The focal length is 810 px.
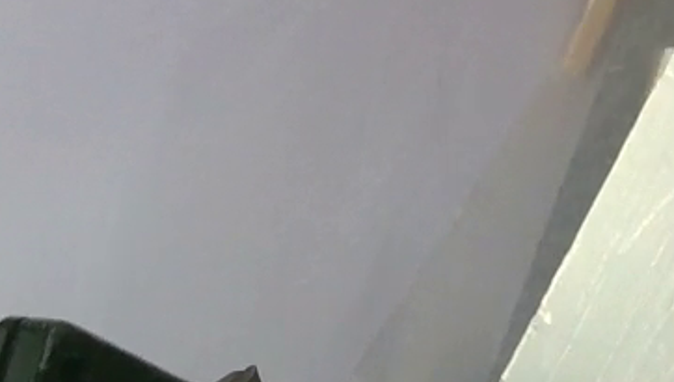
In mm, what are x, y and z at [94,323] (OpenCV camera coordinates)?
(-248, 139, 861)

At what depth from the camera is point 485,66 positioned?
0.896 m

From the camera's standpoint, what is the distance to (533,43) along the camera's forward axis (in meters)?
0.901

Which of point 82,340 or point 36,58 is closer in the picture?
point 82,340

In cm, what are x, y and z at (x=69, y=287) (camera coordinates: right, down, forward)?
(-26.9, 10.1, 85.6)

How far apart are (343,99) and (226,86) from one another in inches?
4.75

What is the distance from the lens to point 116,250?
0.860m

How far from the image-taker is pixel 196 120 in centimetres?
86.3

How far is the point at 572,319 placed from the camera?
9.9 cm

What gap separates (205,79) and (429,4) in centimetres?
24.7

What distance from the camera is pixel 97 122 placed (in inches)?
33.47

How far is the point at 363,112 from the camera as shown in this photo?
2.899ft

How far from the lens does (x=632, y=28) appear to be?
804mm

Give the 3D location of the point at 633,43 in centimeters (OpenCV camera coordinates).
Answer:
(29.6, -14.6, 79.1)

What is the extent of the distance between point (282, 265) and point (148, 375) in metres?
0.684

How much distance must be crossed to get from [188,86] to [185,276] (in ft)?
0.640

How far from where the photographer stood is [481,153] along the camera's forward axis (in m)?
0.900

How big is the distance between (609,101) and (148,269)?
0.502 m

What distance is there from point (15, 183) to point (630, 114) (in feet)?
1.964
